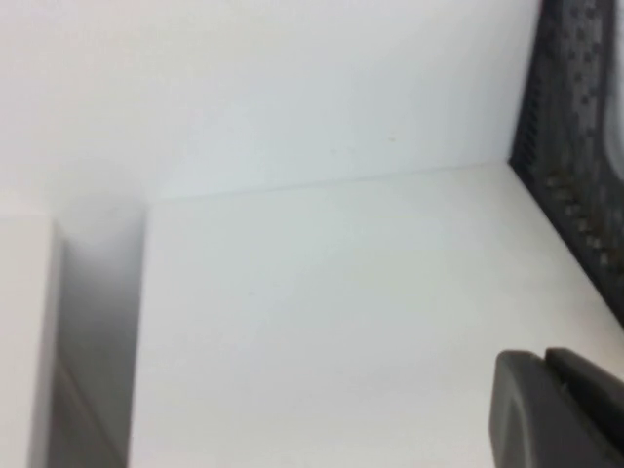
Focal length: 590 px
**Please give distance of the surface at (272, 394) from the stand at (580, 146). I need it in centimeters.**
approximately 33.8 cm

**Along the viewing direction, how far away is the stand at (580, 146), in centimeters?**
approximately 51.7 cm

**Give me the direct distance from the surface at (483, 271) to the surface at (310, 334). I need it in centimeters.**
approximately 17.5 cm

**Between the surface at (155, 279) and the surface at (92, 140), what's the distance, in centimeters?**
approximately 14.9 cm

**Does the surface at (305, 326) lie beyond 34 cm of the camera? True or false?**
true

